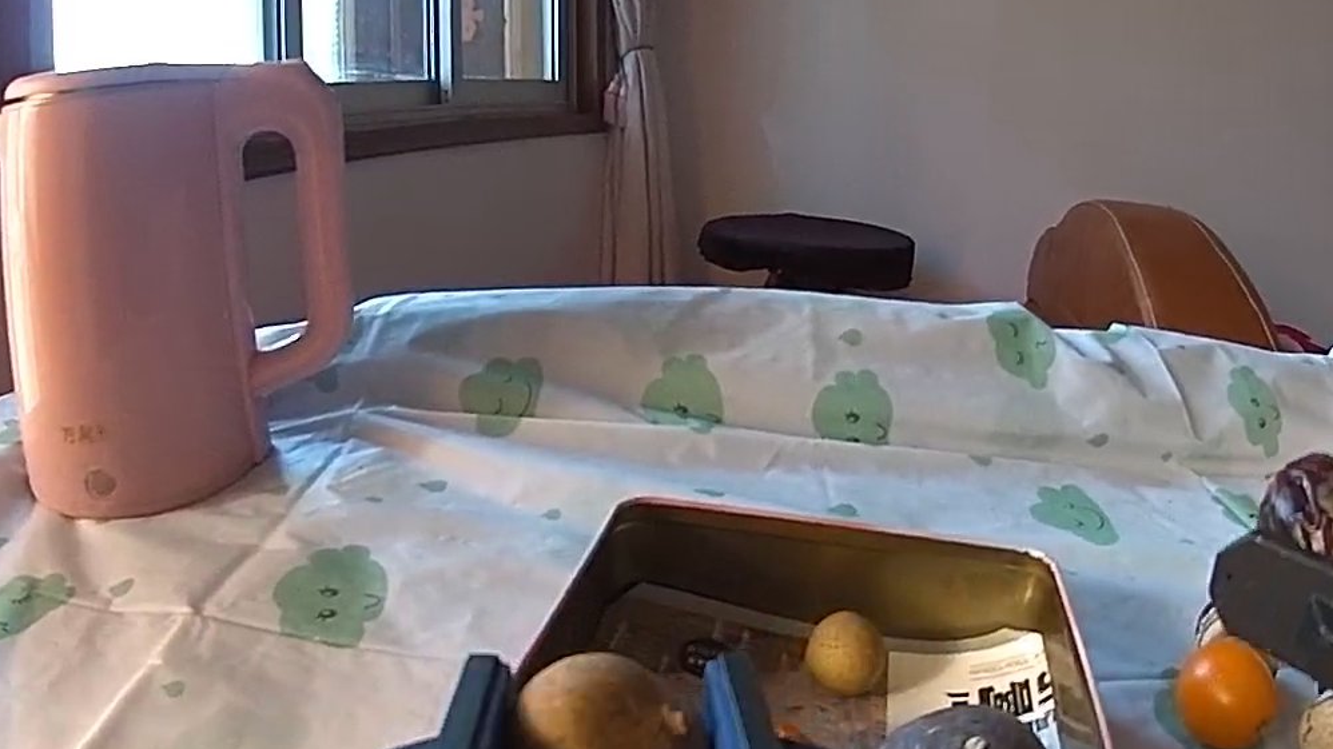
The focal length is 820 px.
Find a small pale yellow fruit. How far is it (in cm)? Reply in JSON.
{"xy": [846, 649], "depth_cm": 23.6}
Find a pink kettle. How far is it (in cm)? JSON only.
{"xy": [162, 295], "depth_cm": 33.0}
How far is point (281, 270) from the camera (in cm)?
128.5
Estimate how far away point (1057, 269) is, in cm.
168.3
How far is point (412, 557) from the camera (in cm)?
32.1
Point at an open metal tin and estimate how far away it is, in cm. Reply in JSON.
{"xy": [1061, 633], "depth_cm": 21.1}
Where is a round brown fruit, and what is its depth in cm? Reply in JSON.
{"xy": [611, 746], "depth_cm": 10.1}
